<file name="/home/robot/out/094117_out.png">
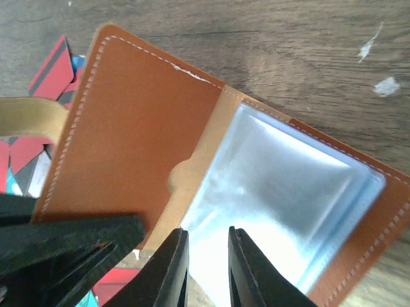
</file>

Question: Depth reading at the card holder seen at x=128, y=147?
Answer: Somewhere near 11.1 cm.

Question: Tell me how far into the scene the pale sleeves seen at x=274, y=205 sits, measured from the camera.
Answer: 11.8 cm from the camera.

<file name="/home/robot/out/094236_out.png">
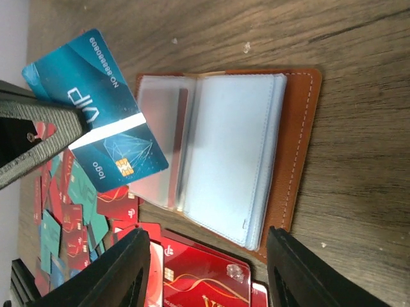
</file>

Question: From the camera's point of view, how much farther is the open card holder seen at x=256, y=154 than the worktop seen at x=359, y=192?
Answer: That's about 2.5 cm.

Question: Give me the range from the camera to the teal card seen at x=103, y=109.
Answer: The teal card seen at x=103, y=109 sits about 14.1 cm away.

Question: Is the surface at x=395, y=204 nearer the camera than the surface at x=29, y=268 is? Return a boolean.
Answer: True

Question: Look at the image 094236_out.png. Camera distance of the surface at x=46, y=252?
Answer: The camera is 42.2 cm from the surface at x=46, y=252.

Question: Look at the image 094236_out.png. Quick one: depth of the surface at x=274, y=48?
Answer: It's 14.1 cm away.

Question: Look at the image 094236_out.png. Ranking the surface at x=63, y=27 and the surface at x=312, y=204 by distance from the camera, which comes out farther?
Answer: The surface at x=63, y=27, it's more distant.

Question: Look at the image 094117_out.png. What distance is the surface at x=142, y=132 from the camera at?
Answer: It's roughly 11.0 cm from the lens.

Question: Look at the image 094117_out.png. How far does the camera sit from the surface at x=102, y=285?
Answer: It's roughly 19.9 cm from the lens.

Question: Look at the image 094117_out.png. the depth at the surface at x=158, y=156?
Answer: Maybe 12.0 cm.

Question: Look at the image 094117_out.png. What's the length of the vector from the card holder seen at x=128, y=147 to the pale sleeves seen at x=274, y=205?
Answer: 7.3 cm or so.

